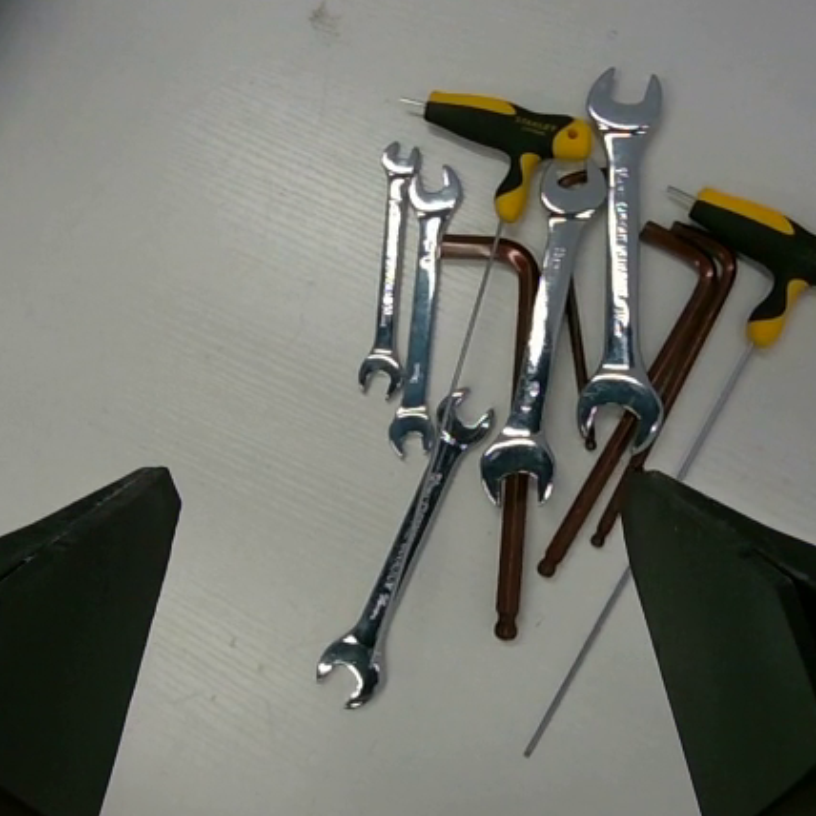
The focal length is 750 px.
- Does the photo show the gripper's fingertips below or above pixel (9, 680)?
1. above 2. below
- 1.
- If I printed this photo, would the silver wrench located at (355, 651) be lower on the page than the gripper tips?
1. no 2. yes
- 2.
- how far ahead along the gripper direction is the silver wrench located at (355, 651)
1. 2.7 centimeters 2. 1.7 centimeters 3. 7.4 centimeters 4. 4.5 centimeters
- 4.
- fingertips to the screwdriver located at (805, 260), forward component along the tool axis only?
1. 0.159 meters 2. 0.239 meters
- 1.
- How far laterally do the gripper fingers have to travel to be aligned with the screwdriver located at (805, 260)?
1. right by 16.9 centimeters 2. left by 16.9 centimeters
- 1.
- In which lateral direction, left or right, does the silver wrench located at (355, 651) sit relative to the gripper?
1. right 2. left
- 2.
